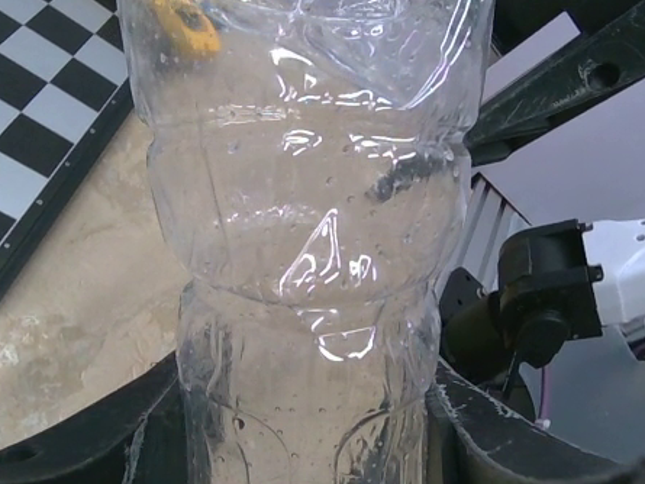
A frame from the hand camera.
Of pixel (497,457) and pixel (13,151), the more distant from the viewpoint is pixel (13,151).
From pixel (497,457) to pixel (371,368) it is 2.2 centimetres.
Along the camera's viewing axis, pixel (371,368) is 8.5 centimetres out.
Of pixel (347,197) and pixel (68,338), the more distant from the viewpoint is pixel (68,338).
Between pixel (360,342) and pixel (65,86), the one that comes first in depth is pixel (360,342).
